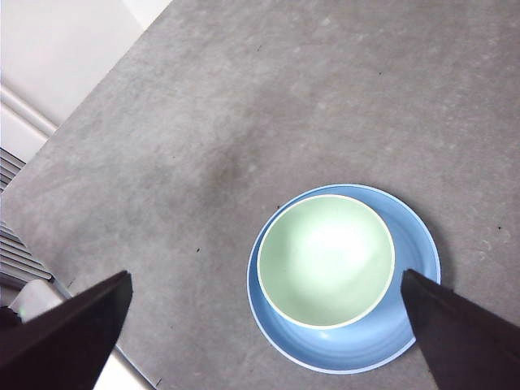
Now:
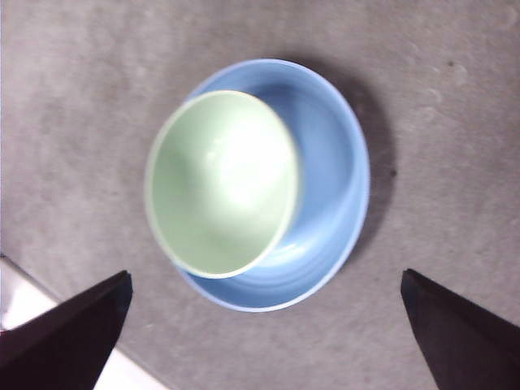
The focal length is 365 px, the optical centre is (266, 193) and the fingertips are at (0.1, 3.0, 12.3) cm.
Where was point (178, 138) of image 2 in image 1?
[288, 219]
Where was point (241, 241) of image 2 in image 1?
[321, 309]
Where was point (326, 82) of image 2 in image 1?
[413, 212]
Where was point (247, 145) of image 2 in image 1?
[337, 239]
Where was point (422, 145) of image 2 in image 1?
[474, 276]
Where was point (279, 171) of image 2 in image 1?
[364, 263]
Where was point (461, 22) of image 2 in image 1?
[507, 204]
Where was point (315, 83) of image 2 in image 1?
[404, 211]
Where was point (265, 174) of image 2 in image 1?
[349, 264]
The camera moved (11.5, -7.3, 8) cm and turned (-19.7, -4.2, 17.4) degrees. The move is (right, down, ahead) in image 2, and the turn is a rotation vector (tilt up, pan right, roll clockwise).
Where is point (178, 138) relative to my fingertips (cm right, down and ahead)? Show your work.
Match in image 1: (288, 219)
Lens distortion: small
With the camera's turn undone = (288, 219) rotated by (19.7, 4.2, -17.4) degrees = (304, 80)
Parallax in x = 304 - 178 = 126 px
Pixels from centre = 304 - 266 = 38 px
Depth = (focal length · move right - pixels from centre · move ahead) / parallax = (365 · 11.5 - 38 · 8) / 126 = (4197.5 - 304) / 126 = 3893.5 / 126 = 30.9 cm
Right of the camera = (x - centre x) · depth / focal length = (178 - 266) · 30.9 / 365 = -7.4 cm
Down from the camera = (y - centre y) · depth / focal length = (138 - 193) · 30.9 / 365 = -4.7 cm
Offset = (right, down, depth) - fingertips = (-7.4, -4.7, 30.9) - (0.1, 3.0, 12.3) = (-7.5, -7.7, 18.6) cm
Between the fingers? no
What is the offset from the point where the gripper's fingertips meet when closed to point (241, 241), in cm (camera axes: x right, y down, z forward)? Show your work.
Match in image 1: (321, 309)
Lens distortion: small
With the camera's turn undone = (321, 309) rotated by (19.7, 4.2, -17.4) degrees = (359, 157)
Parallax in x = 359 - 241 = 118 px
Pixels from centre = 359 - 266 = 93 px
Depth = (focal length · move right - pixels from centre · move ahead) / parallax = (365 · 11.5 - 93 · 8) / 118 = (4197.5 - 744) / 118 = 3453.5 / 118 = 29.3 cm
Right of the camera = (x - centre x) · depth / focal length = (241 - 266) · 29.3 / 365 = -2.0 cm
Down from the camera = (y - centre y) · depth / focal length = (241 - 193) · 29.3 / 365 = 3.9 cm
Offset = (right, down, depth) - fingertips = (-2.0, 3.9, 29.3) - (0.1, 3.0, 12.3) = (-2.1, 0.9, 17.0) cm
Between the fingers? no
